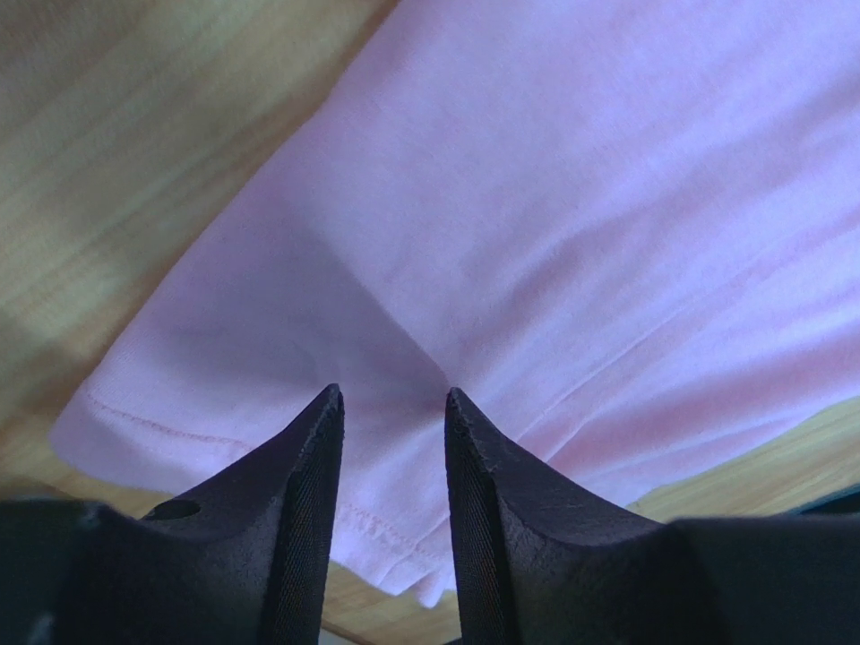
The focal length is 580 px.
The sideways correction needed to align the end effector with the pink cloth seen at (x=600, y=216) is 2 inches right.
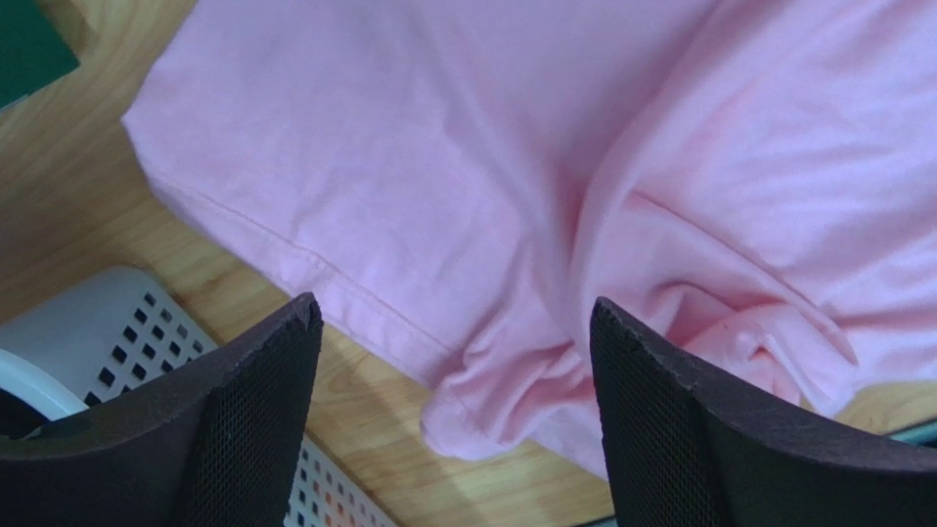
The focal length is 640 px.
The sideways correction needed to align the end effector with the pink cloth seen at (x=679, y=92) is 3 inches right.
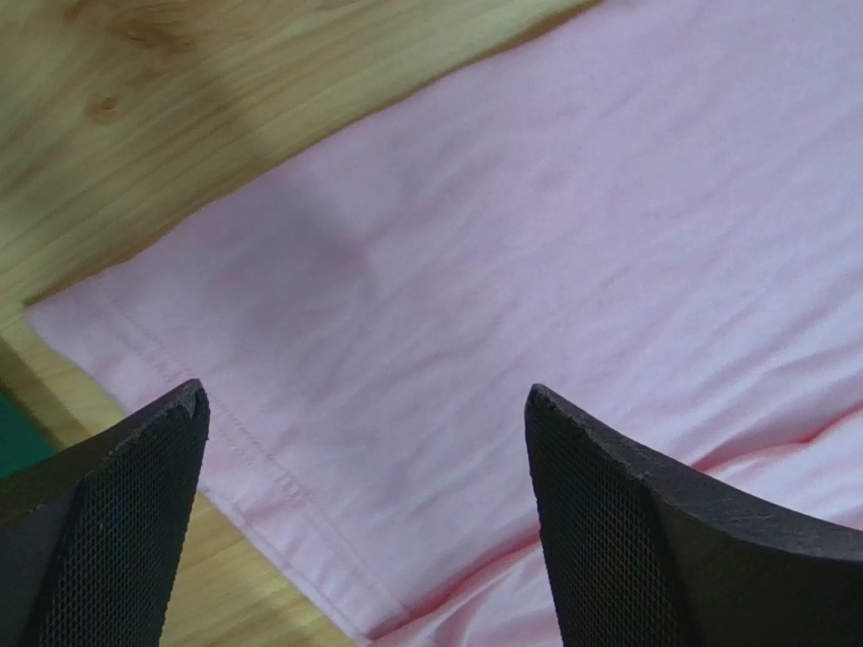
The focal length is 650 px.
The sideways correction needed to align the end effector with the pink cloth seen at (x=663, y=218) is 4 inches right.
